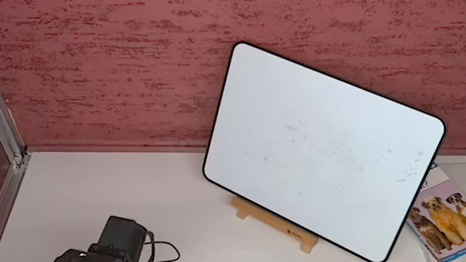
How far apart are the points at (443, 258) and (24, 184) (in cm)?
90.6
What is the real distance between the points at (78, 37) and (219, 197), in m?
0.426
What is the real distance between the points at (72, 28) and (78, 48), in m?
0.047
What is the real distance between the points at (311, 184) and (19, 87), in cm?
66.4
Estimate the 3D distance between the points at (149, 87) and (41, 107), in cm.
26.0
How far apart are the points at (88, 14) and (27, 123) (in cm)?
34.2
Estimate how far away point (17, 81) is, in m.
1.125
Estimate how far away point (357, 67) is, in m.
1.094
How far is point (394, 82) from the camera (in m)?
1.121
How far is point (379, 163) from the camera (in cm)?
92.0
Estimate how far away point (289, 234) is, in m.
1.025
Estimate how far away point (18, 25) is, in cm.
102.1
